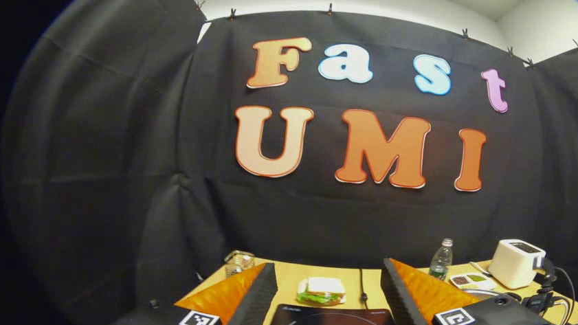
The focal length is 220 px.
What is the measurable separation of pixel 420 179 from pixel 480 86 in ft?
2.06

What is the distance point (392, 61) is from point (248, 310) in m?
1.00

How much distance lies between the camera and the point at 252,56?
890mm

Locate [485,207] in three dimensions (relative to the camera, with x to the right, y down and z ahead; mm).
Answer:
(869, 233, 673)

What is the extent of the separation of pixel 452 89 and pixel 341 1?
87.1cm

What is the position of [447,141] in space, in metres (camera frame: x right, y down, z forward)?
(0.629, -0.100, 0.716)

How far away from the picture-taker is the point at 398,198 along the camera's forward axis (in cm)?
75.2

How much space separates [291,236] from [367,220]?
0.31 m

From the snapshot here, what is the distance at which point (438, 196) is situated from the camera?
0.72 m

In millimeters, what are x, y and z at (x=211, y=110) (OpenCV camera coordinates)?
(-350, -260, 912)

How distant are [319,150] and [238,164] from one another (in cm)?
33.1

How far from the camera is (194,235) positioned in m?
0.85

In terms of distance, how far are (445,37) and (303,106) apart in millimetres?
851

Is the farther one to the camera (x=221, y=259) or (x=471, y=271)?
(x=221, y=259)

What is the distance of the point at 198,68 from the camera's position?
901 mm

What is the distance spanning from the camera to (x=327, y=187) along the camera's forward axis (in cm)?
80.3

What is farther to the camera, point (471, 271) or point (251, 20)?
point (251, 20)

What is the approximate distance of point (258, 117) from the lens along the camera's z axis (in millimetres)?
859

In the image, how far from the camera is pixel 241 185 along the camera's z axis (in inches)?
34.61

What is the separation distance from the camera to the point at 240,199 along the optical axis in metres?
0.87
